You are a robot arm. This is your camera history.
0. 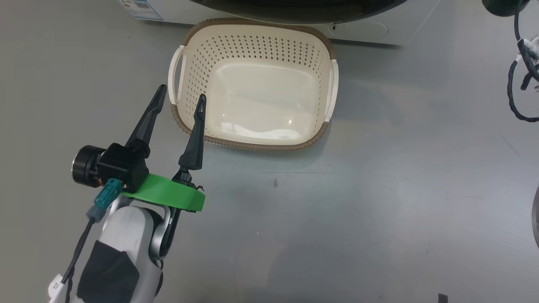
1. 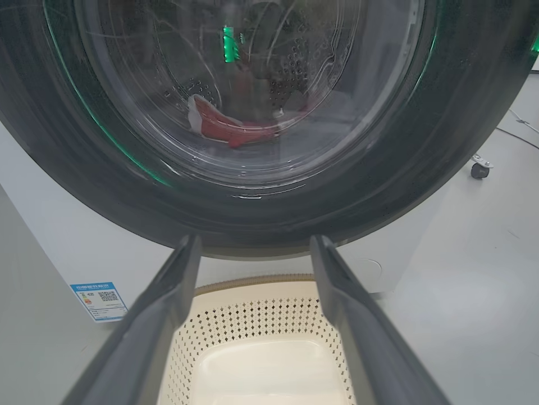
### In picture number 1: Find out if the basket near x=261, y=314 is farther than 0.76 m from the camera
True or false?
False

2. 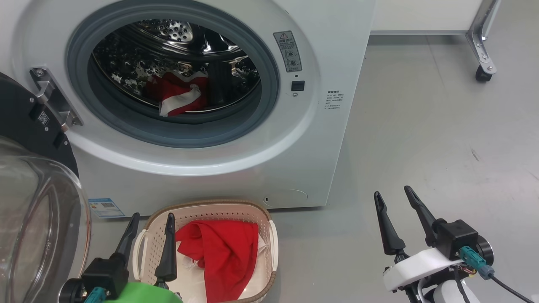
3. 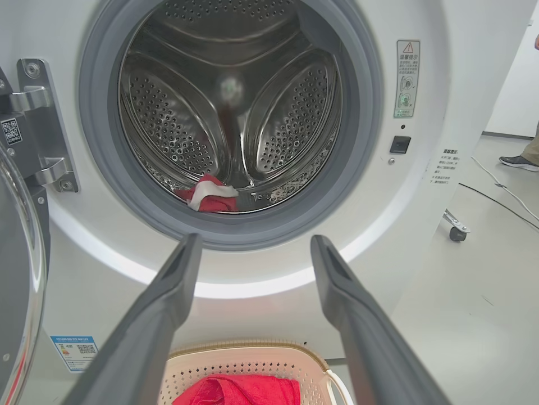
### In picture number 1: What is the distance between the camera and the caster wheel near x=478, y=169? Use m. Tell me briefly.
That's 0.908 m.

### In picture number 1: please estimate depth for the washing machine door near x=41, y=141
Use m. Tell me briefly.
It's about 0.238 m away.

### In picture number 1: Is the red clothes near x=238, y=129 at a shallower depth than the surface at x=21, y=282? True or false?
True

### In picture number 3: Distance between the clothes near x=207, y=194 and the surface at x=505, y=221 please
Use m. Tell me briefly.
Somewhere around 1.332 m.

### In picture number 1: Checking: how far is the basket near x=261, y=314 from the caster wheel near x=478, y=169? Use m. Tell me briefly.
I'd say 0.888 m.

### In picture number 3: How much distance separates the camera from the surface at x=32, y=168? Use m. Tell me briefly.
Estimated at 0.236 m.

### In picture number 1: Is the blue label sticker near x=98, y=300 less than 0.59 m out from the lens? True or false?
True

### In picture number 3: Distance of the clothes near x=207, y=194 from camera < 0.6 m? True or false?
True

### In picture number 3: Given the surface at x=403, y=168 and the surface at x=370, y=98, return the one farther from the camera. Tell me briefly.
The surface at x=403, y=168 is further away.

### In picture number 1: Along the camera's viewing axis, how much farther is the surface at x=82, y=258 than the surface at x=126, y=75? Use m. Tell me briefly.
I'd say 0.097 m.

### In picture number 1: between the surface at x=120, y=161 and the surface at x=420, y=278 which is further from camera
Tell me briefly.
The surface at x=420, y=278, I'd say.

